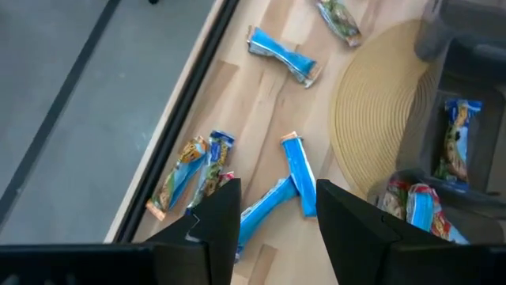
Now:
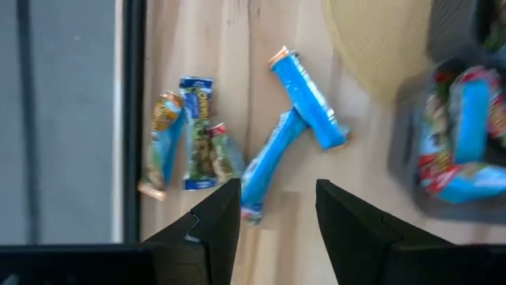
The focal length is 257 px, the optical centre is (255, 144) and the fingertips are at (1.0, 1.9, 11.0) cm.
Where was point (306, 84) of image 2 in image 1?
[304, 161]
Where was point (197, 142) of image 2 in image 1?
[208, 181]
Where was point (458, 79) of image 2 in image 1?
[413, 188]
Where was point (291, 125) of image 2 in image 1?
[285, 188]
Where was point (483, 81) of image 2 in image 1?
[429, 195]
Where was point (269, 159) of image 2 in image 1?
[260, 210]
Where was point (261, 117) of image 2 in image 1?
[263, 177]
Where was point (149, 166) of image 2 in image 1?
[164, 187]
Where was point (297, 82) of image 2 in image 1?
[297, 158]
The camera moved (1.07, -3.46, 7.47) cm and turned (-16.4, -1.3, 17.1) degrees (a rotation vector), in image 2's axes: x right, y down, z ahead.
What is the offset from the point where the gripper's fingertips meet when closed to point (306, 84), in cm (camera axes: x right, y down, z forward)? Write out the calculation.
Match in image 1: (304, 161)
Lens distortion: small
With the camera's turn undone = (304, 161) rotated by (16.4, 1.3, -17.1) degrees = (303, 71)
Shift in y = 71 − 84 = -13 px
Pixels from centre = 71 − 144 = -73 px
Depth = (focal length × move down − pixels from centre × move ahead) / shift = (257 × (-3.46) − (-73) × 7.47) / (-13) = (-889.22 − (-545.31)) / (-13) = -343.91 / (-13) = 26.5 cm
Right of the camera = (x − centre x) × depth / focal length = (306 − 255) × 26.5 / 257 = 5.3 cm
Down from the camera = (y − centre y) × depth / focal length = (84 − 144) × 26.5 / 257 = -6.2 cm
From the fingertips = (right, down, depth) − fingertips = (5.3, -6.2, 26.5) − (1.0, 1.9, 11.0) = (4.3, -8.1, 15.5) cm
Would closing now pinch that exact spot? no
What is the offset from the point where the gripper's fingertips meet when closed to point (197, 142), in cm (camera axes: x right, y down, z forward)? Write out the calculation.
Match in image 1: (208, 181)
Lens distortion: small
With the camera's turn undone = (208, 181) rotated by (16.4, 1.3, -17.1) degrees = (216, 119)
Shift in y = 119 − 142 = -23 px
Pixels from centre = 119 − 144 = -25 px
Depth = (focal length × move down − pixels from centre × move ahead) / shift = (257 × (-3.46) − (-25) × 7.47) / (-23) = (-889.22 − (-186.75)) / (-23) = -702.47 / (-23) = 30.5 cm
Right of the camera = (x − centre x) × depth / focal length = (197 − 255) × 30.5 / 257 = -6.9 cm
Down from the camera = (y − centre y) × depth / focal length = (142 − 144) × 30.5 / 257 = -0.2 cm
From the fingertips = (right, down, depth) − fingertips = (-6.9, -0.2, 30.5) − (1.0, 1.9, 11.0) = (-7.9, -2.1, 19.5) cm
Would closing now pinch that exact spot? no
